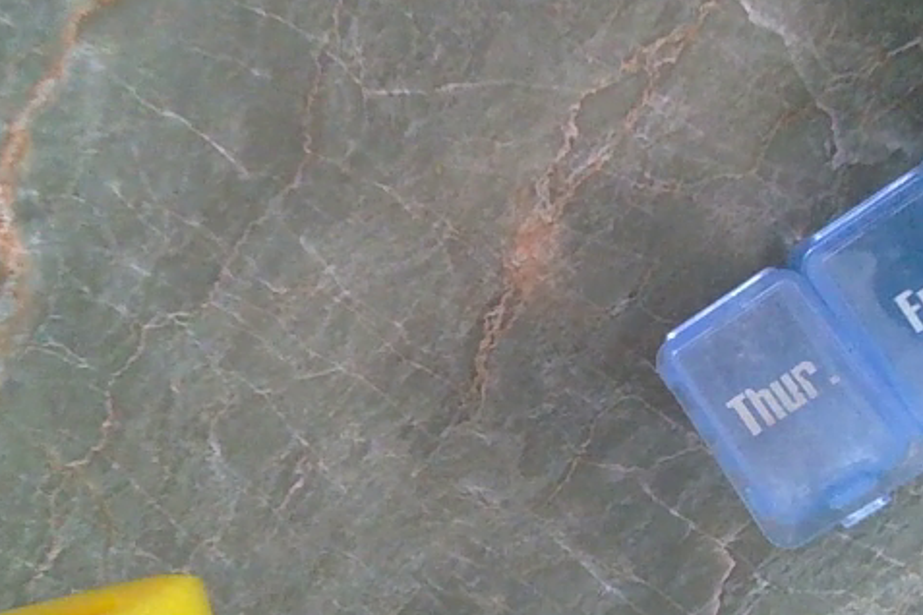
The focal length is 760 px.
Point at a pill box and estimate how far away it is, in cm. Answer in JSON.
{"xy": [803, 428], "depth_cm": 13.4}
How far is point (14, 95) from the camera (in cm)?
15.7
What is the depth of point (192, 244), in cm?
15.8
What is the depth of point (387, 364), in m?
0.158
